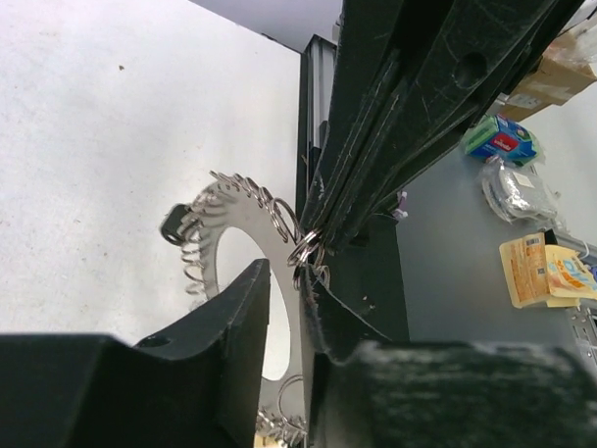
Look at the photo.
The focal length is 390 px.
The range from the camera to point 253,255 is 17 inches.
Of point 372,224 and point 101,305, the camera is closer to point 101,305.
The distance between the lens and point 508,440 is 1 inch.
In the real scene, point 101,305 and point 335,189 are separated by 11 inches, point to point.
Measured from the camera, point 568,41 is 34 inches away.
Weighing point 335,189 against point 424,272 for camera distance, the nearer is point 335,189.
